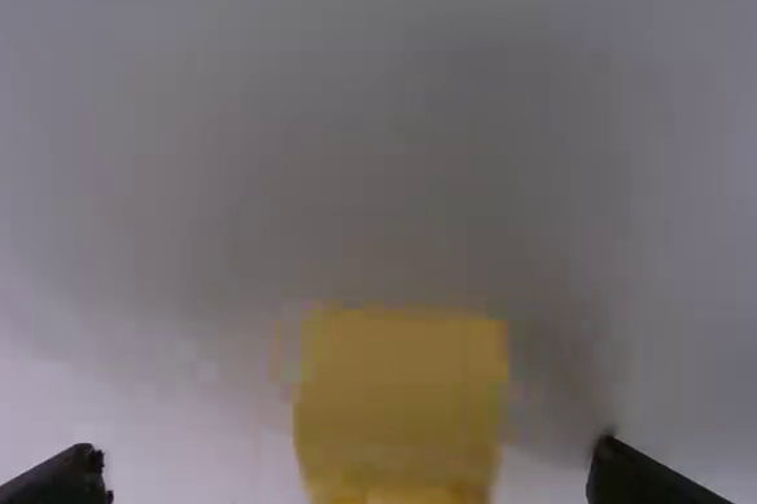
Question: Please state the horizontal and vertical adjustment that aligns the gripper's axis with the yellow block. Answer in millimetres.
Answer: 8mm to the right, 21mm up

